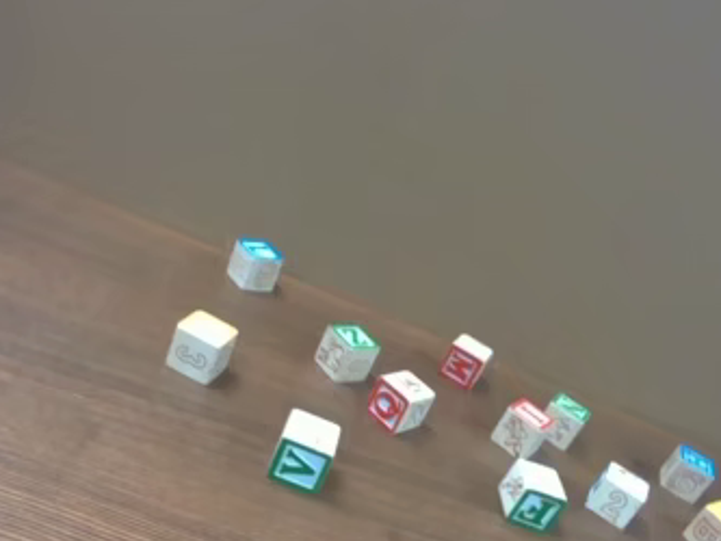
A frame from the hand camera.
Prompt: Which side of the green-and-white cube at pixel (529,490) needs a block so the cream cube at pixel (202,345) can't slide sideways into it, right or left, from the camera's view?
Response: Left.

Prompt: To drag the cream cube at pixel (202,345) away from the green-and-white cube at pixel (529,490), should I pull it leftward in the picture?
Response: Yes.

